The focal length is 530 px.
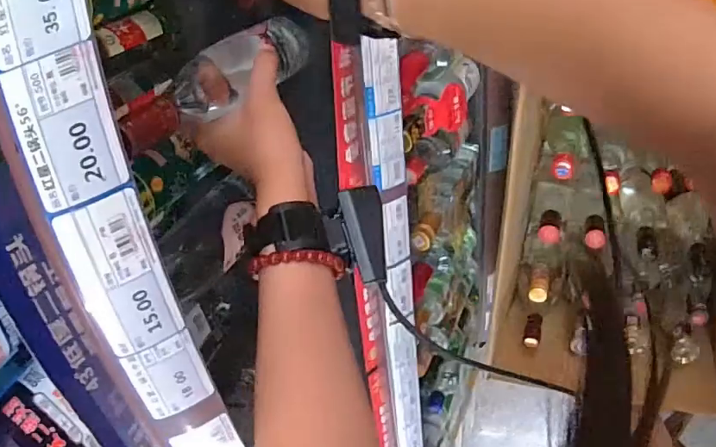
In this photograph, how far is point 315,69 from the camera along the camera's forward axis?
464 millimetres

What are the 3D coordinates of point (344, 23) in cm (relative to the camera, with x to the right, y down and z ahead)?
(-0.9, -11.2, 28.3)

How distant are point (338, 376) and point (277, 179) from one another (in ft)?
0.453

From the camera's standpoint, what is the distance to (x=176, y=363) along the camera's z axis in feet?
0.811

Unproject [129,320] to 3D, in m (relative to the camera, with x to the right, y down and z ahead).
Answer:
(-0.105, 0.043, 0.223)

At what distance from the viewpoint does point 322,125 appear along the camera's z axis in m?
0.472

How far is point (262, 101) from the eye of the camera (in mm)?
372

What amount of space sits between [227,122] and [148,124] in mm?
65

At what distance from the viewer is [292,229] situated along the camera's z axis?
34.5 cm

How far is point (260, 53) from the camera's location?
1.251 ft

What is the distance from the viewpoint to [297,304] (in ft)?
1.025

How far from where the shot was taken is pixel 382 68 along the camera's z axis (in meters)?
0.463

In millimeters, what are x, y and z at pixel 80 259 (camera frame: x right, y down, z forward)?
(-118, 14, 202)

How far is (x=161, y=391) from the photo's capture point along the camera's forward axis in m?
0.248
